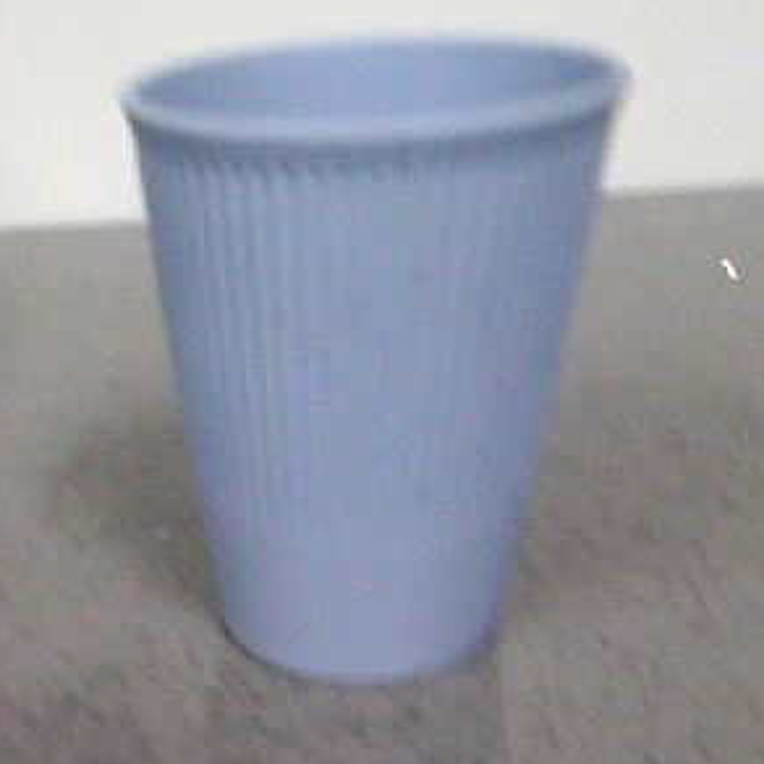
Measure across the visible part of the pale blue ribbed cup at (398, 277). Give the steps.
True size ≈ 12.3 cm
Endpoints: (367, 40), (450, 660)
Size in the image = √((450 - 367)² + (660 - 40)²) = 626 px
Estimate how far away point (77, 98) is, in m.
0.514
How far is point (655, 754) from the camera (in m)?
0.220
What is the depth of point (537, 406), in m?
0.221
